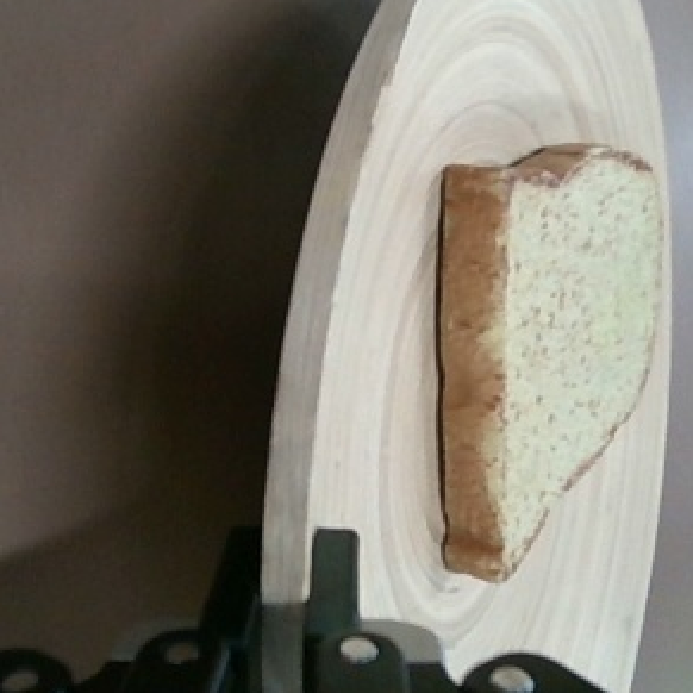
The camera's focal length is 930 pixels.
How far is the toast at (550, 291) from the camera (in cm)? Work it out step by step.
Physical size ≈ 11.5 cm
Endpoints: (544, 526), (554, 145)
Apparent size = √((554 − 544)² + (526 − 145)²) = 381 px
Depth = focal length × physical size / apparent size = 930 × 11.5 / 381 = 28.1 cm
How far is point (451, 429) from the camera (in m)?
0.250
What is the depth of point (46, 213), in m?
0.191
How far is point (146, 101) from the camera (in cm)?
21.5
